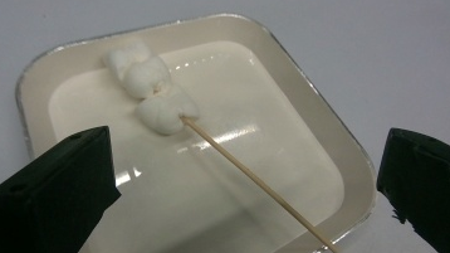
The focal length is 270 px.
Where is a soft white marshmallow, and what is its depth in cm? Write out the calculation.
Position in the image: (161, 110)
Edges: (147, 126), (187, 95)
Size in pixels = sqrt((187 - 147)**2 + (126 - 95)**2) = 51 px
True size ~ 2.7 cm
Depth = focal length * true size / size in pixels = 270 * 2.7 / 51 = 14.3 cm
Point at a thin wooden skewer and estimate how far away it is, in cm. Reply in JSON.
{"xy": [187, 121], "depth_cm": 14.6}
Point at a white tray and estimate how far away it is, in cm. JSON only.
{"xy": [192, 224], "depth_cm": 13.1}
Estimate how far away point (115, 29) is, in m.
0.187
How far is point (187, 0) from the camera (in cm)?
21.5
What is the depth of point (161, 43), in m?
0.176
